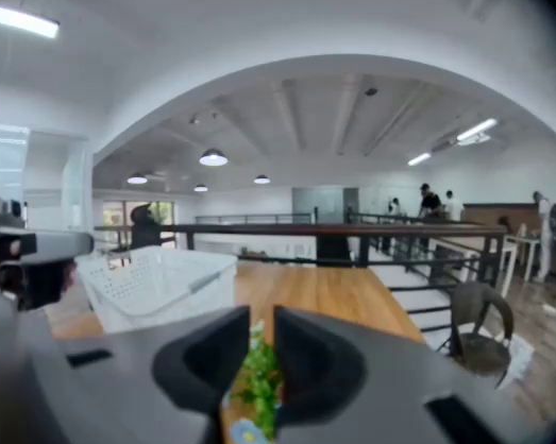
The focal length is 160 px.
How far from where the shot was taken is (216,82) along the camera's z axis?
99.2 centimetres

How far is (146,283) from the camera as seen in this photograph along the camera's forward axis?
39.0 centimetres

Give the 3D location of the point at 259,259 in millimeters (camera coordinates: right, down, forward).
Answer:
(-125, 266, 1095)

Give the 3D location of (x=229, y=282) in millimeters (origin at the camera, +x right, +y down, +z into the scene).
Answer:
(-102, 128, 313)

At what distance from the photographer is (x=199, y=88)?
102.3 centimetres

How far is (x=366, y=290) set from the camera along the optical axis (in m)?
0.575

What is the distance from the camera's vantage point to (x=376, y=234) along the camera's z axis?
858 mm

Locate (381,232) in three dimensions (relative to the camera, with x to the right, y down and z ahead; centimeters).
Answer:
(59.5, 5.4, 85.1)

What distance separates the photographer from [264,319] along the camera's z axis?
434mm

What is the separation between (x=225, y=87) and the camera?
1073 millimetres

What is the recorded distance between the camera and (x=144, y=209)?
103.5 cm

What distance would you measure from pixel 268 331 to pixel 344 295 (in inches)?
12.68

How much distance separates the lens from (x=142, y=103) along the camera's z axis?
3.861 ft

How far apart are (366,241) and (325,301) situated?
1.788ft
